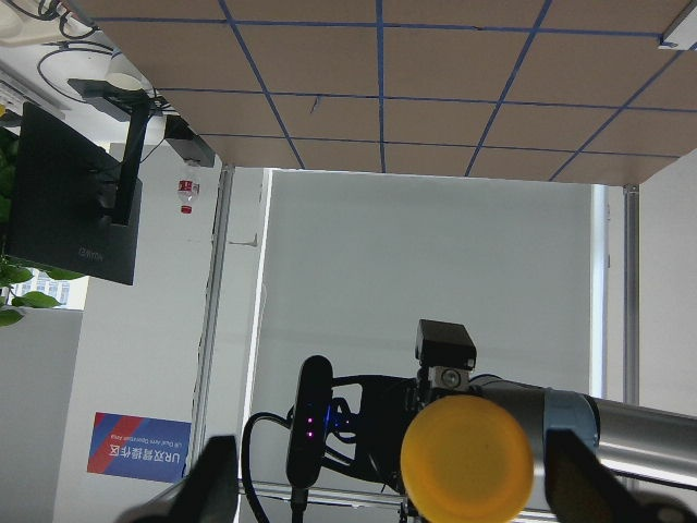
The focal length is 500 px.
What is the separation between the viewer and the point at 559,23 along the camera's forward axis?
29.94 inches

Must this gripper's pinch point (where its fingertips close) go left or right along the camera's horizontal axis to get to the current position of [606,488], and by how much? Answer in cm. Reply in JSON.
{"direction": "right", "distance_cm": 4.6}

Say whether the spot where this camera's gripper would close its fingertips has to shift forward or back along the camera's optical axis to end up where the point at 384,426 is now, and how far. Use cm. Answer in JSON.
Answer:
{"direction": "forward", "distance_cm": 16.6}

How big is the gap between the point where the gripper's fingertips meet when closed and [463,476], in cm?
3.7

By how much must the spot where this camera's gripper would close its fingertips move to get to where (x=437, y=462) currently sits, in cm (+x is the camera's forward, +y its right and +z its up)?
(2.1, 1.9, -1.3)

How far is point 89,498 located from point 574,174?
2.52 meters

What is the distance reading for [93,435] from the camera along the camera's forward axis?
2.42 m

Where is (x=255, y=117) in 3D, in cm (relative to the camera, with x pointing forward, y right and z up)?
(117.2, -23.1, 32.8)

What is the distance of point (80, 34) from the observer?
0.96 meters

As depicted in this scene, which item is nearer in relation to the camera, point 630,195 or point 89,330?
point 630,195

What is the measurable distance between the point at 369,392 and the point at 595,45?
741mm

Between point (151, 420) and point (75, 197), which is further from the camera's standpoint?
point (151, 420)

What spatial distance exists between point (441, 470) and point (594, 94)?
0.97 metres

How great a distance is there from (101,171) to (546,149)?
110.4 cm

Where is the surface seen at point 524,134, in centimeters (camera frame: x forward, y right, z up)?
(116.0, 39.1, 28.5)

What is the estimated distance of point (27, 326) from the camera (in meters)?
2.63

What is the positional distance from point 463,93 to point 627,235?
2.365ft

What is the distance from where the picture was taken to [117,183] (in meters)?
1.32

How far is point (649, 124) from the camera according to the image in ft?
3.49

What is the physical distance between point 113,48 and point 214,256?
586 mm

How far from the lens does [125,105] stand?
4.100ft

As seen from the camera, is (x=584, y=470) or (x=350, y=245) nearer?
(x=584, y=470)

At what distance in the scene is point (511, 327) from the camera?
2372mm

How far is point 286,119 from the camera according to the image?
1167mm

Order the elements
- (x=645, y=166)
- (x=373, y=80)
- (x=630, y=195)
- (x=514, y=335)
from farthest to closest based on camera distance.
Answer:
(x=514, y=335) → (x=630, y=195) → (x=645, y=166) → (x=373, y=80)

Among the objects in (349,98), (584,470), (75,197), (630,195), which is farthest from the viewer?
(630,195)

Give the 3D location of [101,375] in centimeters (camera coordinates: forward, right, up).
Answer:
(246.4, -123.9, -57.4)
